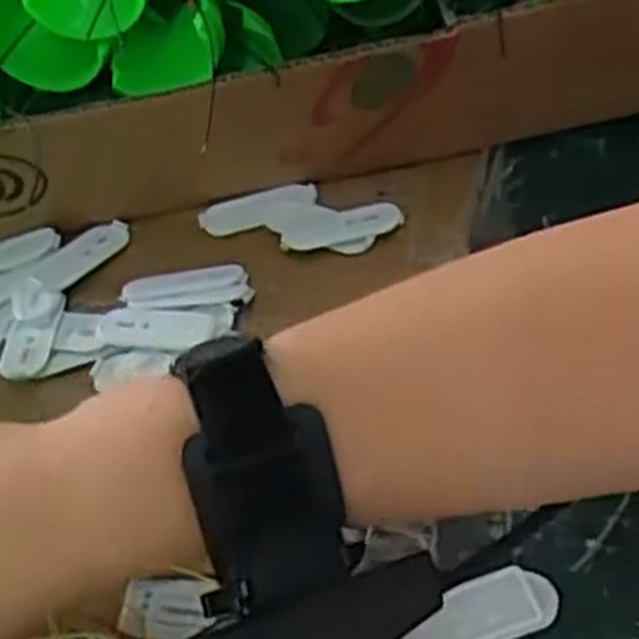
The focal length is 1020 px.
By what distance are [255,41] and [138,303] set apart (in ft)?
0.377

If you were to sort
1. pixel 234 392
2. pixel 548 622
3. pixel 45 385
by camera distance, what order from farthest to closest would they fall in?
pixel 45 385 > pixel 548 622 > pixel 234 392

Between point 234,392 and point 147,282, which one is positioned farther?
point 147,282

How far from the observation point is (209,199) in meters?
0.447

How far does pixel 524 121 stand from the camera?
438 mm

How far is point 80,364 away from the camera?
15.65 inches

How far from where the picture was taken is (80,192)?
1.405 feet

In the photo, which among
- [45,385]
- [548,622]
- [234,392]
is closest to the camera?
[234,392]

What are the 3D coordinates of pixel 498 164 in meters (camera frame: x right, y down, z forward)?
(0.078, -0.068, 0.443)

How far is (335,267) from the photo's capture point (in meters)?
0.410

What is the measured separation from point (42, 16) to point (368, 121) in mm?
136

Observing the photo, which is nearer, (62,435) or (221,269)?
(62,435)

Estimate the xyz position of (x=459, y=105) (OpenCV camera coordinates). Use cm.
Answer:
(5.9, -9.0, 42.3)

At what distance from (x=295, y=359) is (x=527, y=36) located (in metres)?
0.198

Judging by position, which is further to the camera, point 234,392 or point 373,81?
point 373,81

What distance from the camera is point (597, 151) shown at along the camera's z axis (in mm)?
450

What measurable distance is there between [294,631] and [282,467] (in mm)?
54

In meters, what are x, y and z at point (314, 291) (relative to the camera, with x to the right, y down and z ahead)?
(-0.002, -0.011, 0.408)

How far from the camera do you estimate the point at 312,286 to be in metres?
0.410

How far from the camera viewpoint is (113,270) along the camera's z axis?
433 millimetres

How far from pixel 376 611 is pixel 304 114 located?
0.690ft

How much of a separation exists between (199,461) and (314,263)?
179 mm

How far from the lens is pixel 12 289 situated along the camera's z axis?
0.428m
